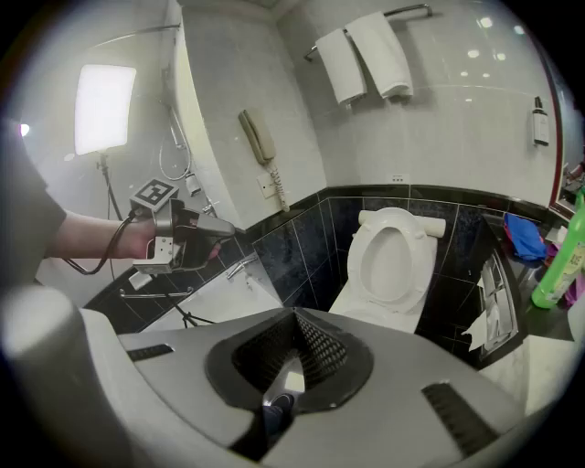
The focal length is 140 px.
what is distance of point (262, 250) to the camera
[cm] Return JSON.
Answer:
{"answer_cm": 58.5}
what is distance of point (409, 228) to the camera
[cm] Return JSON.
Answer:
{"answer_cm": 40.4}
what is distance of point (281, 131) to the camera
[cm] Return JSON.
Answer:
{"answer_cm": 53.8}
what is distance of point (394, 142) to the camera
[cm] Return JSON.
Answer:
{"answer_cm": 44.8}
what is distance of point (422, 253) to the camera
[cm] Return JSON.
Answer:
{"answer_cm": 38.0}
